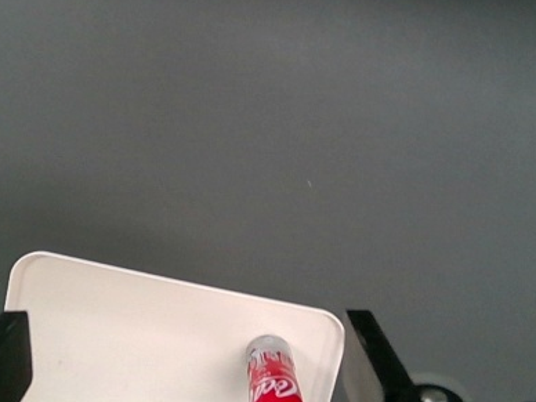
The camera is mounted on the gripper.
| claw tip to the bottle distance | 0.38 metres. |
